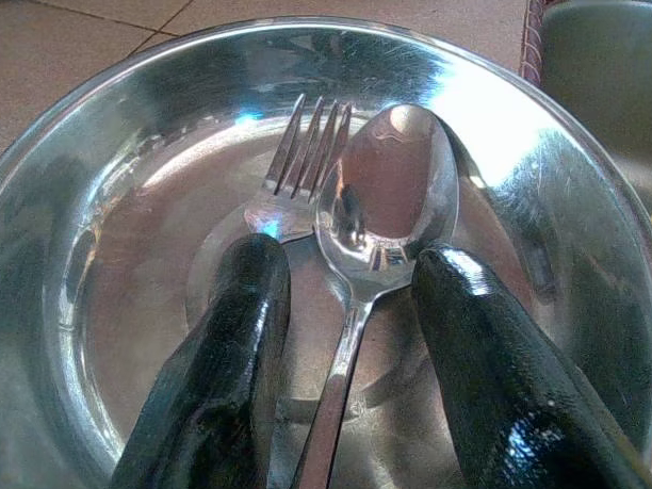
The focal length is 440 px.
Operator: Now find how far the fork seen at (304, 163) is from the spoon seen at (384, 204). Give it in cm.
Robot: 3.6 centimetres
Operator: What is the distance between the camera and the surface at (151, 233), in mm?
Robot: I'd estimate 140 millimetres.
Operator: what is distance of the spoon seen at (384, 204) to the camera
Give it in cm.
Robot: Roughly 13.0 centimetres from the viewpoint.
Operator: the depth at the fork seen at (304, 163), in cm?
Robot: Approximately 15.0 centimetres.
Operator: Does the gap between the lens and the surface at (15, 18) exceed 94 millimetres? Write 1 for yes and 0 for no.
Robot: 1
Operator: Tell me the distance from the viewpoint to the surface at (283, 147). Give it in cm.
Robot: Roughly 15.4 centimetres from the viewpoint.
